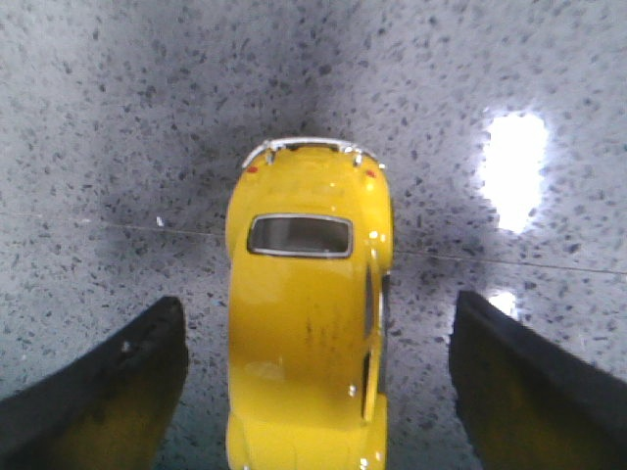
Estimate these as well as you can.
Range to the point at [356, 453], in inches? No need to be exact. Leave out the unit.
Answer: 5
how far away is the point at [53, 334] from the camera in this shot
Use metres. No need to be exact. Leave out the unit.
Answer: 0.17
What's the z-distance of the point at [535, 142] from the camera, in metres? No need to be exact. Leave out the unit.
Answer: 0.14
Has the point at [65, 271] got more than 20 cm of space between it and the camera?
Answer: nope
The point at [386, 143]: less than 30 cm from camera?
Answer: yep
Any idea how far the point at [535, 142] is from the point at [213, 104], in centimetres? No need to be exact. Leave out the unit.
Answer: 9
